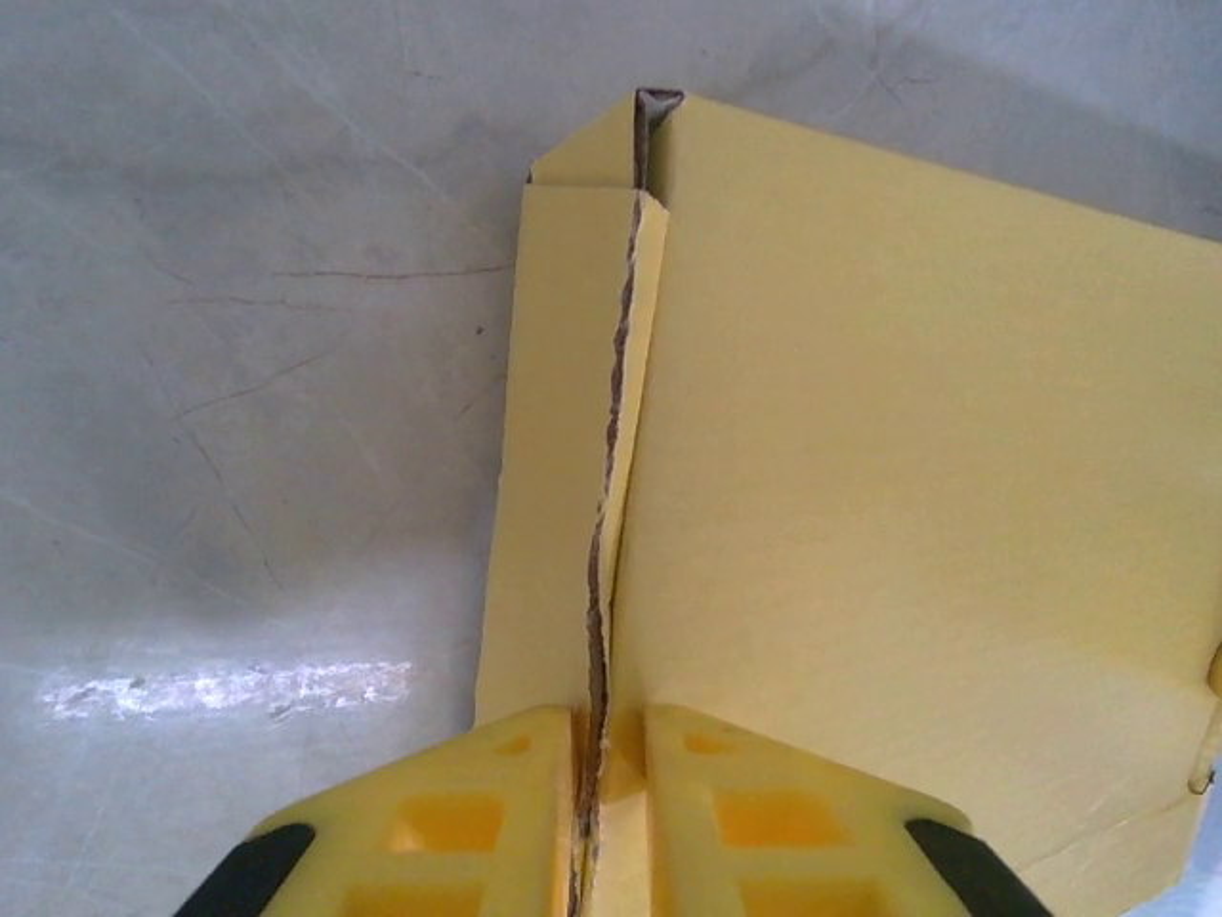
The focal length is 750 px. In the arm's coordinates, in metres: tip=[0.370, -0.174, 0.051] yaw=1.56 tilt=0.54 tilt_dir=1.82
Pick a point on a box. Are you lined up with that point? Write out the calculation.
Box: at (900, 480)
Where the gripper would land: (606, 744)
Gap right in the image ≈ 0.047 m
Gap up in the image ≈ 0.027 m
Image right, in the arm's axes = (cos(yaw), sin(yaw)) = (cos(1.56), sin(1.56)) = (0.011, 1.000)
Image up, in the arm's axes = (-sin(yaw), cos(yaw)) = (-1.000, 0.011)
Move = gap right × image right + gap up × image up = 0.047 × (0.011, 1.000) + 0.027 × (-1.000, 0.011) = (-0.026, 0.047) m
Target = tip + move = (0.370, -0.174) + (-0.026, 0.047) = (0.344, -0.127) m
Length of the move = √((-0.026)² + 0.047²) = 0.054 m
Lined up (within 0.02 m)? 0.054 ≥ 0.02, so no
